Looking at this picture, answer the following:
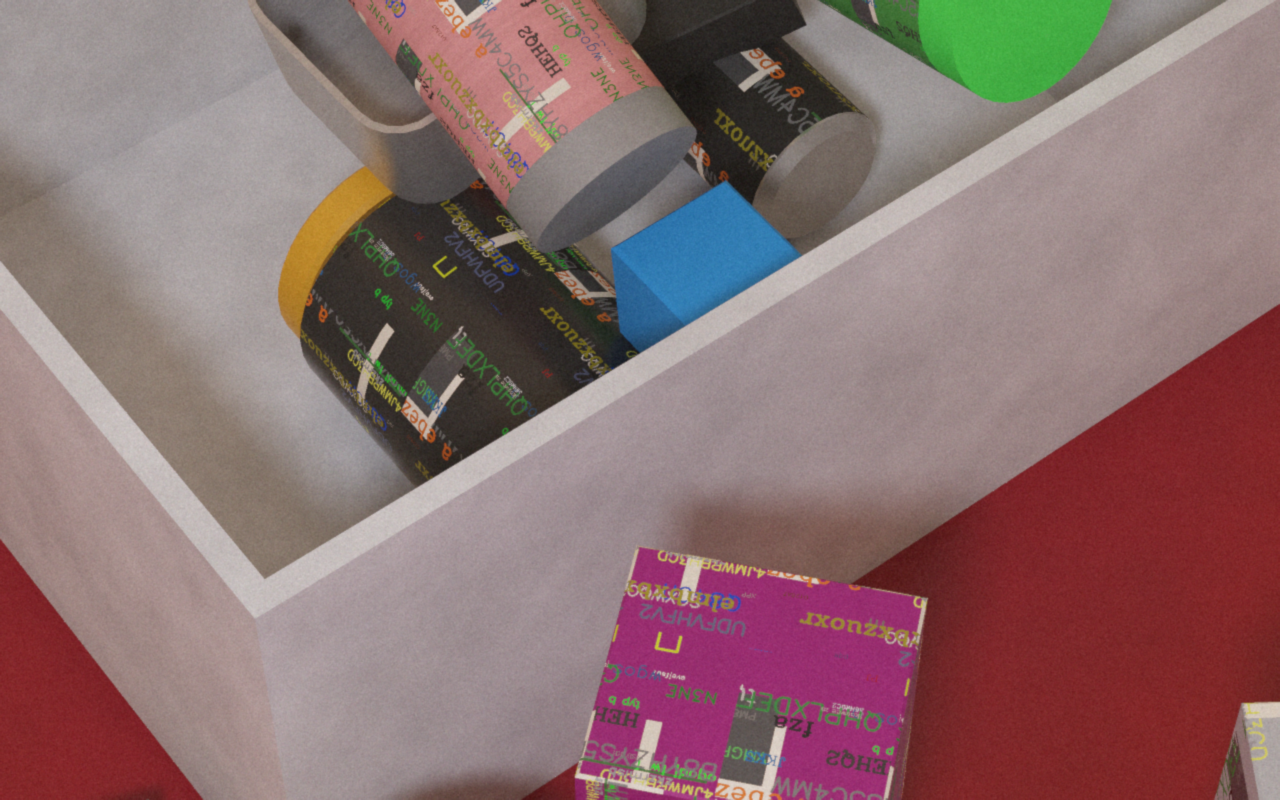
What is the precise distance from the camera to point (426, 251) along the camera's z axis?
38.70 inches

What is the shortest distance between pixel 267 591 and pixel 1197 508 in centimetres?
35.3

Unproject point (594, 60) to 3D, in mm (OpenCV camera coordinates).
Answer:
(-13, -96, 915)

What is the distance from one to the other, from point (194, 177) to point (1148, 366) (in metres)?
0.33

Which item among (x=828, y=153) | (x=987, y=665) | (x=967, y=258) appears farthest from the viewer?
(x=828, y=153)

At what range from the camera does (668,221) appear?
3.086ft

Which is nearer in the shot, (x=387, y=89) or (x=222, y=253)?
(x=387, y=89)

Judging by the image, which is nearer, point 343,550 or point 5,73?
point 343,550

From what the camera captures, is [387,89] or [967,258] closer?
[967,258]

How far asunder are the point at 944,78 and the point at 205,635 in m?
0.40

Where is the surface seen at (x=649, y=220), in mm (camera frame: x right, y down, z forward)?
(3, -61, 1105)

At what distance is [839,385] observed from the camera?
3.031 feet

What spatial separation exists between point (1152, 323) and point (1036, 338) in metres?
0.06

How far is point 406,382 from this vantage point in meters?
0.97

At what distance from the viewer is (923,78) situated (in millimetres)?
1144

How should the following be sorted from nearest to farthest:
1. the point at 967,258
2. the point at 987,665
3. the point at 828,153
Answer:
the point at 967,258 → the point at 987,665 → the point at 828,153

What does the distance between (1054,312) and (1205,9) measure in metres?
0.13

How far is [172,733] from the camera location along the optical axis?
96.1cm

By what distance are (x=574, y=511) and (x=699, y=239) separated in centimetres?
10.4

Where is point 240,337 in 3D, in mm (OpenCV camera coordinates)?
(-133, -21, 1074)

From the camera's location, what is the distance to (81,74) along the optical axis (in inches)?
42.66

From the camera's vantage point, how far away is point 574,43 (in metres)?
0.92

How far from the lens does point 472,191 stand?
3.282 feet
